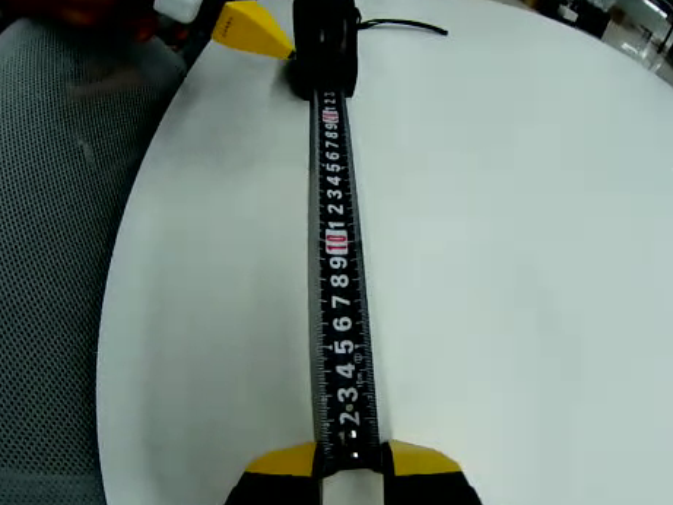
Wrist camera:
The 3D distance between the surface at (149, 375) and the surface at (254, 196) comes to 12.1 centimeters.
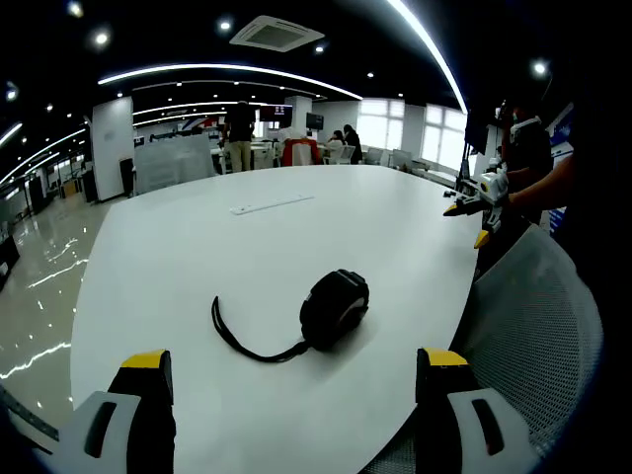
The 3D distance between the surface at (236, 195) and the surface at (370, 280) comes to 57.0 centimeters.
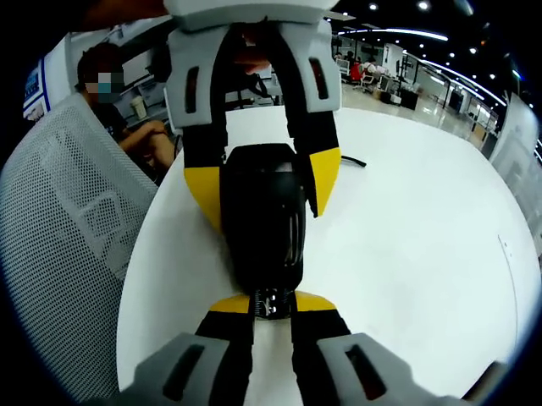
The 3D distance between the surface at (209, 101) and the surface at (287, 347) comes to 16.4 centimeters.
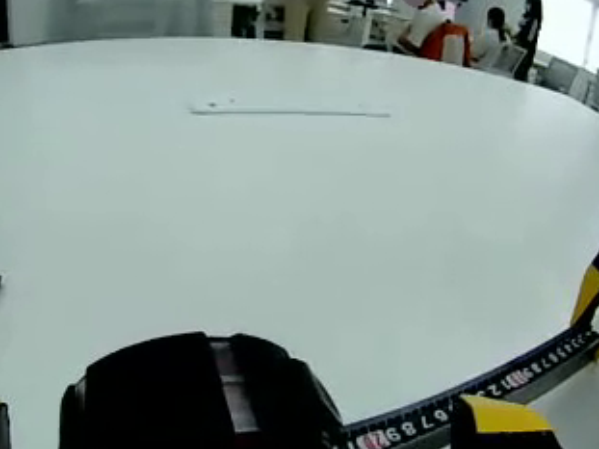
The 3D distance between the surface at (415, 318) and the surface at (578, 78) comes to 479.0 centimeters.
